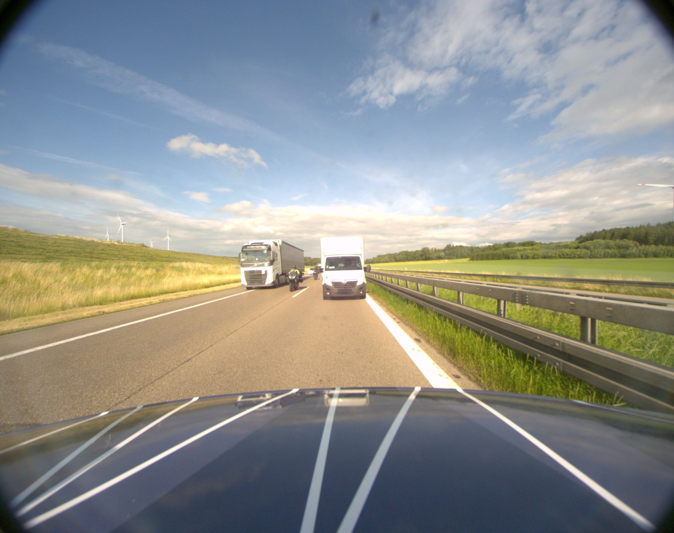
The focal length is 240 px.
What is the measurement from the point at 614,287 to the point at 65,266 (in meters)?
45.3

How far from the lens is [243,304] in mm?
11161

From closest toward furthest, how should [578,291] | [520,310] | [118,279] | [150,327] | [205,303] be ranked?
[520,310]
[150,327]
[205,303]
[578,291]
[118,279]

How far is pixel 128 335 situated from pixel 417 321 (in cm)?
770

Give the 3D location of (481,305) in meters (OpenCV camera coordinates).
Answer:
(2.36, 0.60, 3.89)

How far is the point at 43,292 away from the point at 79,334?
42.4 ft

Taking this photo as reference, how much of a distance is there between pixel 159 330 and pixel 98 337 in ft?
4.27

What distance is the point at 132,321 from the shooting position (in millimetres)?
8294

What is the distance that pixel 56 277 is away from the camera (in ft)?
64.0

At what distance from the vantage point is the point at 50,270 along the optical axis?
70.2 feet

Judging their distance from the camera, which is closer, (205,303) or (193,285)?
(205,303)

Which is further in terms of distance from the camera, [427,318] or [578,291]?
[578,291]

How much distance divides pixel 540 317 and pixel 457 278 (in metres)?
30.1

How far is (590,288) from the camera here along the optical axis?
1506 cm

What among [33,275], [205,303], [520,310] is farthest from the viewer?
[33,275]

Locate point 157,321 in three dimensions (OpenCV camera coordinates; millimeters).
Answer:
(-6139, 1783, 8056)

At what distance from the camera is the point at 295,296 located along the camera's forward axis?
13.4 meters

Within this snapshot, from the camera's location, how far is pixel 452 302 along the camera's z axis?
19.1 feet

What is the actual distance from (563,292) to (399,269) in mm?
50513

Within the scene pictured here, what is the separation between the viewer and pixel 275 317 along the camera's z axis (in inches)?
318

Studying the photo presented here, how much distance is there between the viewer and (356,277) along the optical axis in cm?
1095

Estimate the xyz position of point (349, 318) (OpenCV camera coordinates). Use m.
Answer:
(0.35, 1.57, 7.56)

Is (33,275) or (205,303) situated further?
(33,275)
